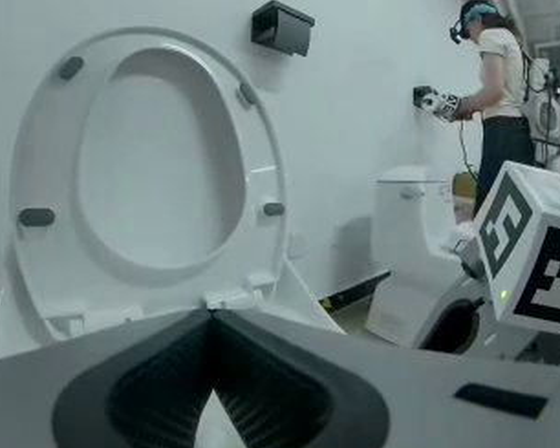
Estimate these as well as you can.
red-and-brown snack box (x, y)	Red-and-brown snack box not found.
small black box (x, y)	282,28
